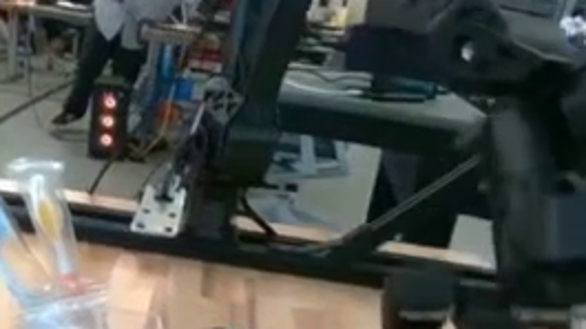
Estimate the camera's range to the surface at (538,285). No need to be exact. Roughly 41 cm.
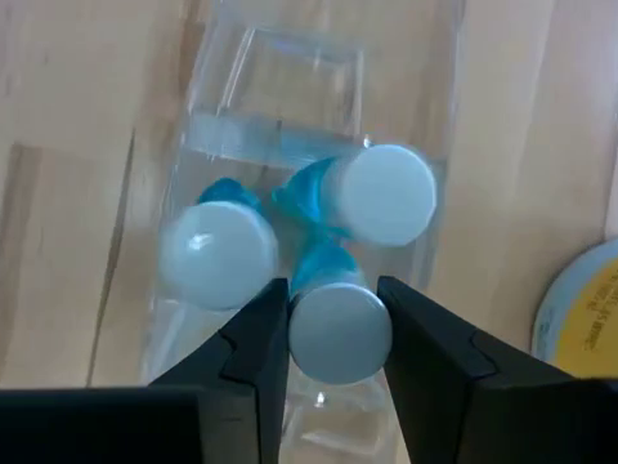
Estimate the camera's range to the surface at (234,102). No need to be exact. Roughly 17 cm.
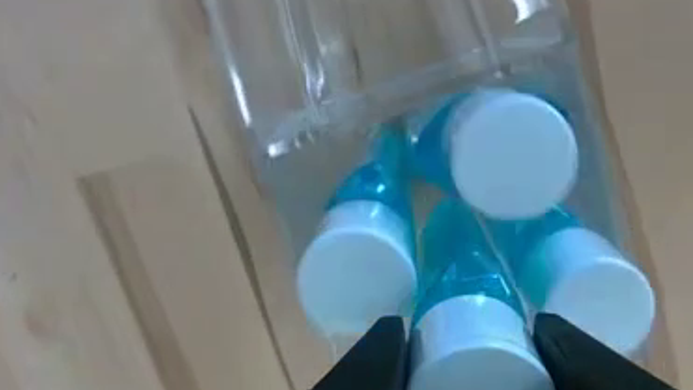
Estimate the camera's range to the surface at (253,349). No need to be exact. Roughly 22 cm.
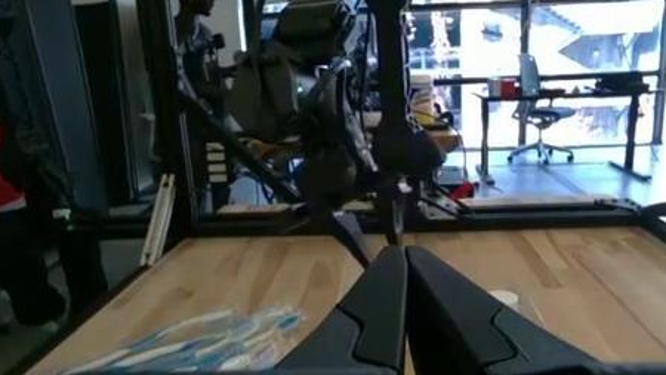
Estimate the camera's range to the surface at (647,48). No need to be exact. Roughly 417 cm.
